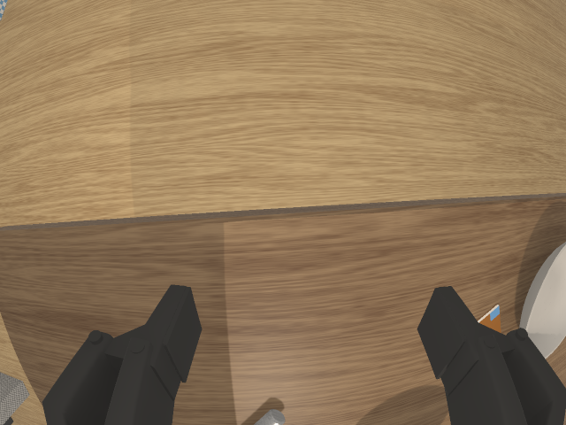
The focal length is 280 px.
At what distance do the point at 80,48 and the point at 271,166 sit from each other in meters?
0.88

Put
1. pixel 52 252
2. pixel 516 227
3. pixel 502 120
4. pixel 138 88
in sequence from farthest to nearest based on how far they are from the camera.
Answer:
1. pixel 502 120
2. pixel 138 88
3. pixel 516 227
4. pixel 52 252

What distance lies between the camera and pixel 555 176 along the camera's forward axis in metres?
0.97

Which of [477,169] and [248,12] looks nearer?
[248,12]

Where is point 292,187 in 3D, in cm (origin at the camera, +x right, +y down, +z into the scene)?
(2.9, -7.8, 85.8)

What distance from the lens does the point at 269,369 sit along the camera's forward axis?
0.14 metres

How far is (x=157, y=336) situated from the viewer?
2.71 inches

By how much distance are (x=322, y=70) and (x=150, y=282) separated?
87.6 cm

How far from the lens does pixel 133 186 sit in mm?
811

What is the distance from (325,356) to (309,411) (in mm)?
47

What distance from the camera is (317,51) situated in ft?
2.66

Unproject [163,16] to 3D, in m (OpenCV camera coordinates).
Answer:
(-0.422, -0.690, 0.745)

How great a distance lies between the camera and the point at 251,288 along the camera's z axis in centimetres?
13.3

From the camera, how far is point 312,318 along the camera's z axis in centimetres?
13.8

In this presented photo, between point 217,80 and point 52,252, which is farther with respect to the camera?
point 217,80

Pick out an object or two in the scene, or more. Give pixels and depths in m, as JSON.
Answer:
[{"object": "bowl", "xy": [547, 305], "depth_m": 0.156}]

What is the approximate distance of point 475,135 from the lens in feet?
2.94

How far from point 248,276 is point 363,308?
6.4 cm
